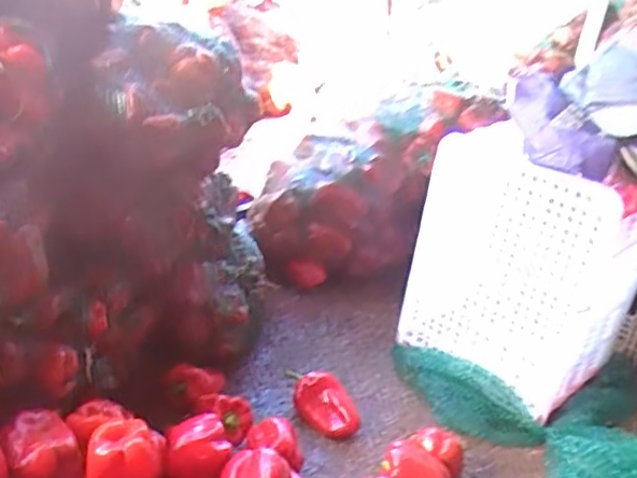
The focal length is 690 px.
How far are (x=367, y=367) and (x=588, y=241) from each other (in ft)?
1.69

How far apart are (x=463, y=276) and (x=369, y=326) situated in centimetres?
29.2

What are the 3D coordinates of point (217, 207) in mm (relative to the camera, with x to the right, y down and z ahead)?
(-196, -62, 1329)

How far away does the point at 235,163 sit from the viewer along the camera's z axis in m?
2.57

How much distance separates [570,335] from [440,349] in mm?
263

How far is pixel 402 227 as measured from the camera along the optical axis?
164.6 cm

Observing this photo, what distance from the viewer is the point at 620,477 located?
1.01 meters

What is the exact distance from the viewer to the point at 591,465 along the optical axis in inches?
40.51

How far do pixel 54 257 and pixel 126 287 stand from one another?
0.14m

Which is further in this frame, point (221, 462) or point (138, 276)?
point (138, 276)

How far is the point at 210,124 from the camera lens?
1.22 m

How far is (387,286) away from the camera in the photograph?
166.5 cm

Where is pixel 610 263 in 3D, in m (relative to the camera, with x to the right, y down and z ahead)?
(0.525, 0.044, 1.261)

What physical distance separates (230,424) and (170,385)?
14.3 cm

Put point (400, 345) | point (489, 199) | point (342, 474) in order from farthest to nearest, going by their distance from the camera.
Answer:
point (400, 345) > point (489, 199) > point (342, 474)

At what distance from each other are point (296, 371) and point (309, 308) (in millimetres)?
262

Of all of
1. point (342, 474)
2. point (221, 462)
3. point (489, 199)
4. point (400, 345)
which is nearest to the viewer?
point (221, 462)

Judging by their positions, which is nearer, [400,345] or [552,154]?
[552,154]

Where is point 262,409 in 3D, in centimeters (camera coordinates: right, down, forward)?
(-10.6, 32.0, 128.1)

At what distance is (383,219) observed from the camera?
5.388ft

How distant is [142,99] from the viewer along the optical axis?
1.14 metres

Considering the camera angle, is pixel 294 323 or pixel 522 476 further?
pixel 294 323

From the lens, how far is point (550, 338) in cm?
128.7
